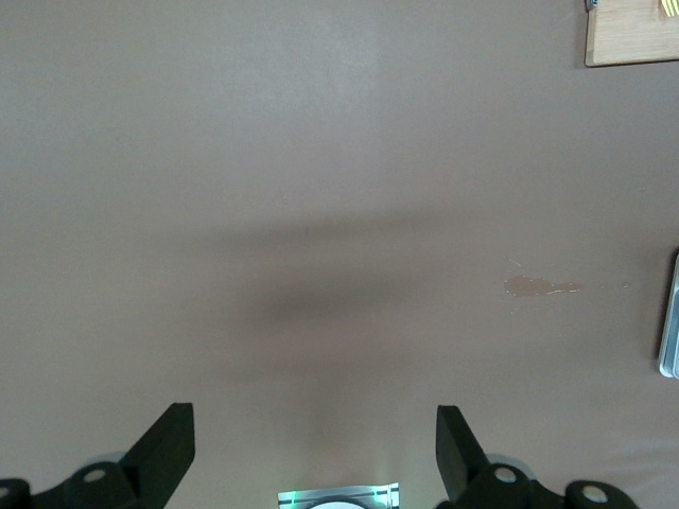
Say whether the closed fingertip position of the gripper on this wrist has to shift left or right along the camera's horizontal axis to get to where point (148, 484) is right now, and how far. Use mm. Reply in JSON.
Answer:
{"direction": "left", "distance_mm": 45}

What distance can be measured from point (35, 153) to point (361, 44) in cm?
40.9

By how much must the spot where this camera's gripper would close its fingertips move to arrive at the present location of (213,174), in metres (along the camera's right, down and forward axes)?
(-0.149, -0.167, 0.343)

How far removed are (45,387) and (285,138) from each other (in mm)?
494

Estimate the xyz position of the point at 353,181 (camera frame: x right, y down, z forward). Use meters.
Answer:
(0.014, -0.097, 0.519)

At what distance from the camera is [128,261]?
535 millimetres

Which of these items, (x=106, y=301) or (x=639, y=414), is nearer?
(x=106, y=301)

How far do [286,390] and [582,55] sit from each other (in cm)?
58.6

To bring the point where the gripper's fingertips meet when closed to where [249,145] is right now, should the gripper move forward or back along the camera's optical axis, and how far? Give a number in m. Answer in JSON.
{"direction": "forward", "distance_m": 0.335}

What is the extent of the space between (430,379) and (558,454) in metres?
0.27

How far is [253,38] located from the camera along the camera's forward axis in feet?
1.52

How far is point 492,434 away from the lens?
0.65 metres

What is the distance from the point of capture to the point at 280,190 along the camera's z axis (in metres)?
0.52

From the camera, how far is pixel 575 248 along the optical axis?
1.843 feet

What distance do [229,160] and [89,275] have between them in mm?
244

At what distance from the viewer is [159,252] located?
1.750 feet

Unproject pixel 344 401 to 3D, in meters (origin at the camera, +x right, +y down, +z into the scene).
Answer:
(0.002, 0.214, 0.616)

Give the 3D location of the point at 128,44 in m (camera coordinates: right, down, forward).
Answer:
(-0.241, -0.243, 0.459)

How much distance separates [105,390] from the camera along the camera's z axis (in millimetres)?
590

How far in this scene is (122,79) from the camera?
470mm

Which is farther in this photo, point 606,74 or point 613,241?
point 613,241

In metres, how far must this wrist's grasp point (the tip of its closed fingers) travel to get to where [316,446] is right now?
0.53

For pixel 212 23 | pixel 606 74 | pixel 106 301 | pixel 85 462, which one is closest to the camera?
pixel 212 23

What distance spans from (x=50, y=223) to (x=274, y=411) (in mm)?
396

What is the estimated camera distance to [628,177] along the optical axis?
1.758ft

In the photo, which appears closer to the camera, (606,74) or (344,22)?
(344,22)

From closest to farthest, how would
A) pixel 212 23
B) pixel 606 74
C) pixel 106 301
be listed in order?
pixel 212 23
pixel 606 74
pixel 106 301
